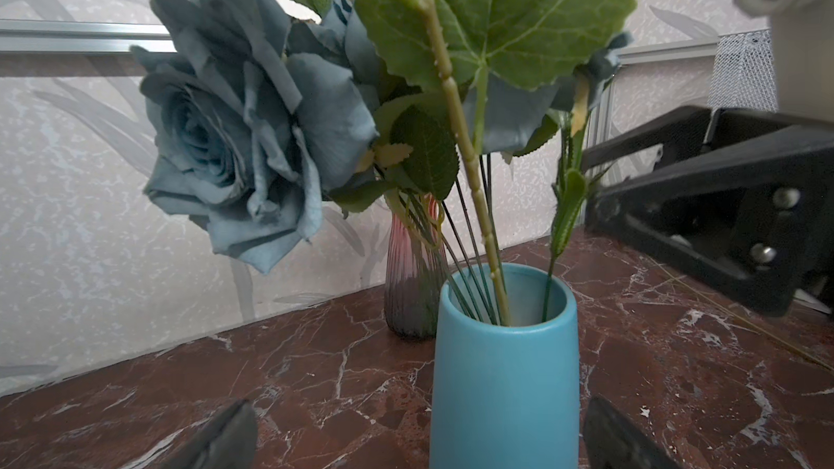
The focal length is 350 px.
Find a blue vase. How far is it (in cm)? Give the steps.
Position in the image: (503, 394)
Edge pixels: (432, 396), (579, 401)
Apparent span = sqrt((579 - 432)**2 + (401 - 396)**2) = 147 px
Physical span ~ 7.3 cm
Distance = focal length * physical span / apparent span = 350 * 7.3 / 147 = 17.4 cm
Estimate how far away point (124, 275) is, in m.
0.50
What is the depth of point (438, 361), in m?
0.19
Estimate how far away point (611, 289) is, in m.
0.60
